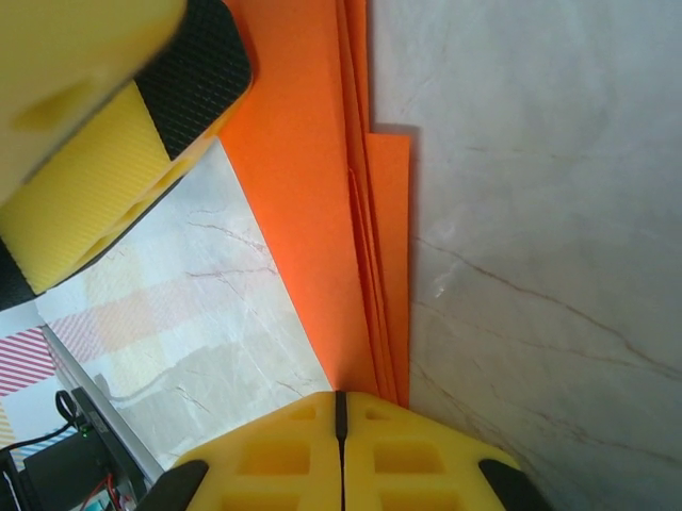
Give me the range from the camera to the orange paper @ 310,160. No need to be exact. 0.08 meters, roughly.
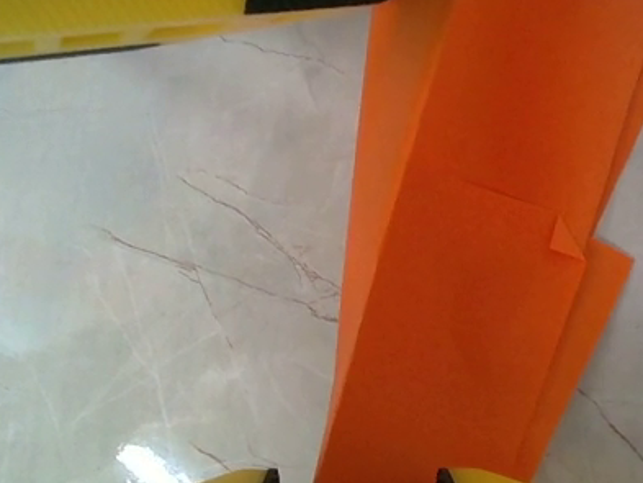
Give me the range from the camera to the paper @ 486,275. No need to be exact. 0.10 meters, roughly.
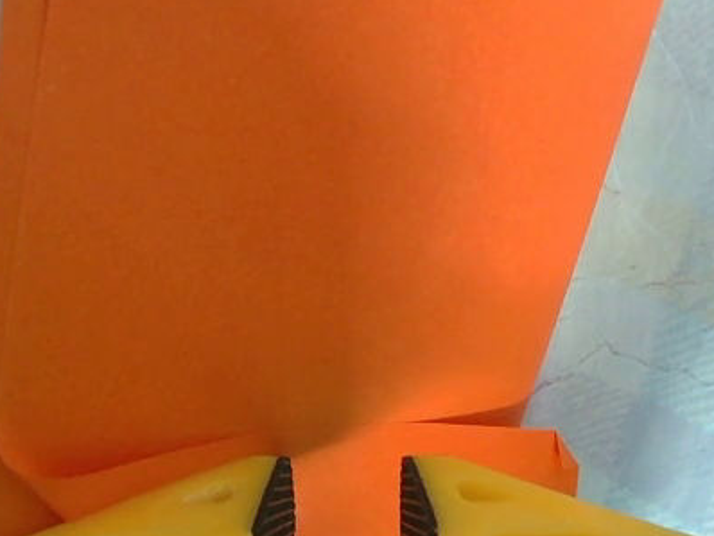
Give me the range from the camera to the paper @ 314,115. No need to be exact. 0.08 meters, roughly.
